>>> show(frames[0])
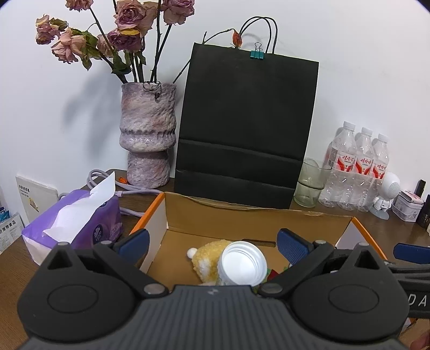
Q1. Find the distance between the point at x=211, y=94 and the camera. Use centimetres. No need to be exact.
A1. 36

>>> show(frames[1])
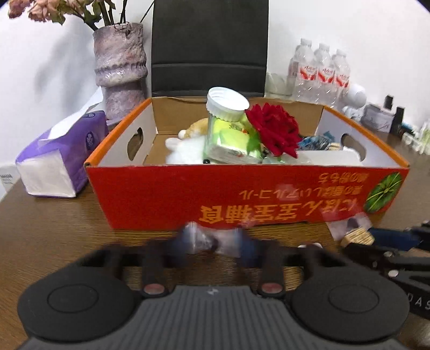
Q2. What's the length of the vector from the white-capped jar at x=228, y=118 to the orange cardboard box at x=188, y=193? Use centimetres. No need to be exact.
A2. 8

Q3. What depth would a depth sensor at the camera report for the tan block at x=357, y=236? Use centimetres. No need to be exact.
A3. 15

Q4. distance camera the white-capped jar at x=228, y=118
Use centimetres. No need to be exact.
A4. 18

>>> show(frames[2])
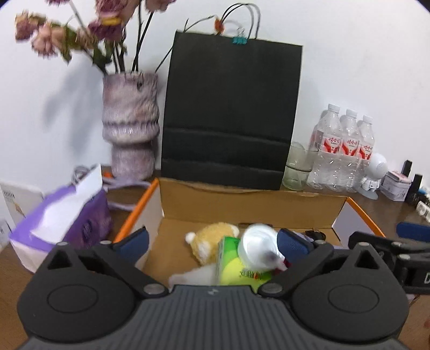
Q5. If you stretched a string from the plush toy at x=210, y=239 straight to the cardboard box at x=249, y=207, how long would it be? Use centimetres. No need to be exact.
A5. 11

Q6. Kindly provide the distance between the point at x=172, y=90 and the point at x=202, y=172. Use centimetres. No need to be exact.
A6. 17

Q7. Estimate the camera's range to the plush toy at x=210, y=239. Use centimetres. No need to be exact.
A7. 22

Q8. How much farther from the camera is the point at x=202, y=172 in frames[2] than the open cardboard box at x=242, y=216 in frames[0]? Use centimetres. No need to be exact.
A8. 10

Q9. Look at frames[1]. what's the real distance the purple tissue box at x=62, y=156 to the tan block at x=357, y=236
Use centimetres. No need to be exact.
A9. 31

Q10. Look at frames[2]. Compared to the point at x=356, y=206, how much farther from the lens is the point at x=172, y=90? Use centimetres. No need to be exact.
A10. 8

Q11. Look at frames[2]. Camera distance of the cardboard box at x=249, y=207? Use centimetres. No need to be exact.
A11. 31

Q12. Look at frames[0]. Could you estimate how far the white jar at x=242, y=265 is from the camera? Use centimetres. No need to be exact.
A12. 15

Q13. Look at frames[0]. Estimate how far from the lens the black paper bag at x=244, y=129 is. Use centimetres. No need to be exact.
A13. 38

